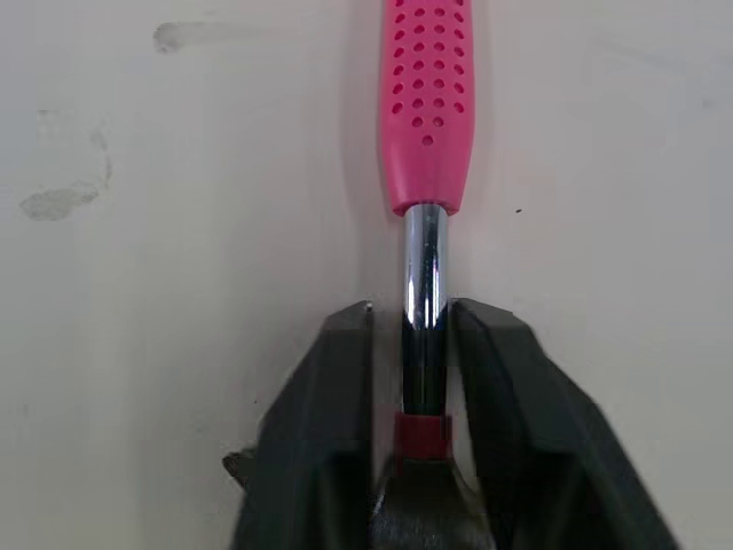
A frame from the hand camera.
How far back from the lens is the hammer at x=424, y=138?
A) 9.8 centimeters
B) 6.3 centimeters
A
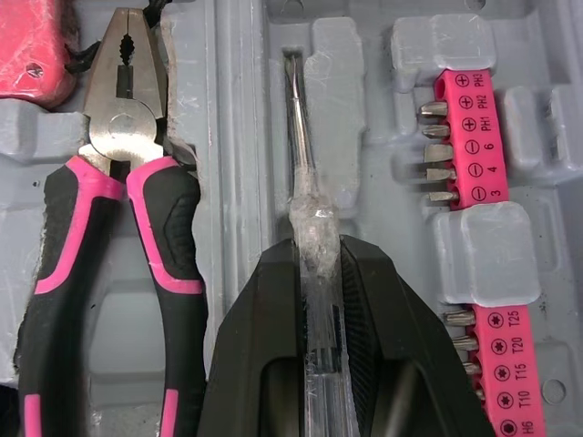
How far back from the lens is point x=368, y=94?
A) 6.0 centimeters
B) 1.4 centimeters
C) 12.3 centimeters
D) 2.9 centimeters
C
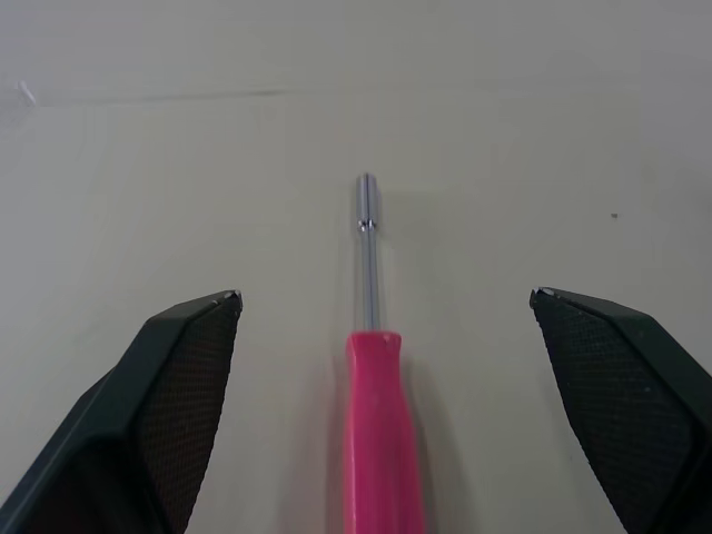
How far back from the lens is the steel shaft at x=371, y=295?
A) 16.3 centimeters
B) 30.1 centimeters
A
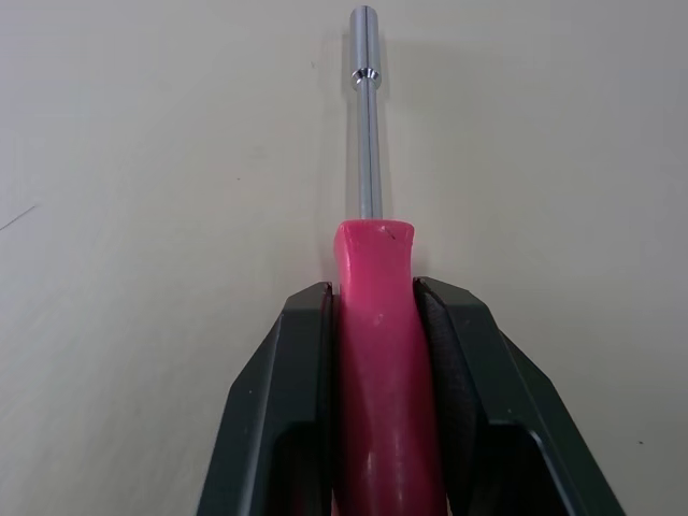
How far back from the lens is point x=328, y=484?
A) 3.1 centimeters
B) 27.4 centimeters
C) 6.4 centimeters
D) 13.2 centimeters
C
